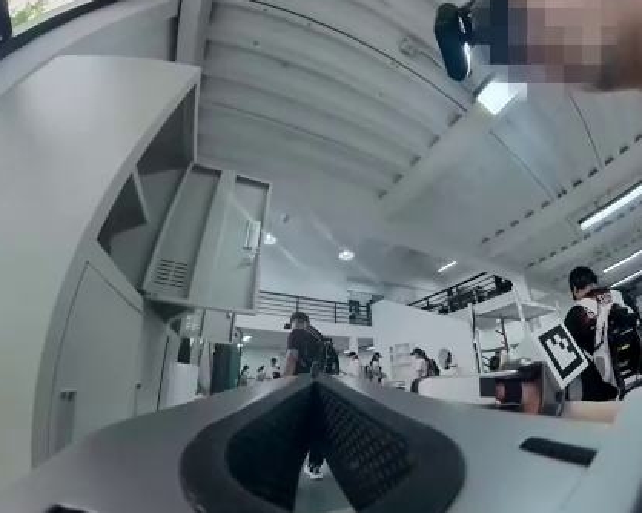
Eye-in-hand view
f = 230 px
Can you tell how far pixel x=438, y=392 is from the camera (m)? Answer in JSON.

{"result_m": 0.194}

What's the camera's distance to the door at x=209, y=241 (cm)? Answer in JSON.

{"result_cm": 53.0}

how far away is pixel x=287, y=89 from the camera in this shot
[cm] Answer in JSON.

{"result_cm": 136.0}

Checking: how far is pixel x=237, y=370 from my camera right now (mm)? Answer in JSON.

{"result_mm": 2341}

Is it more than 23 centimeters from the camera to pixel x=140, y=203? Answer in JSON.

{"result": true}

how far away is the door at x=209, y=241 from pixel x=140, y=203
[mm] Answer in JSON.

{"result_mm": 183}

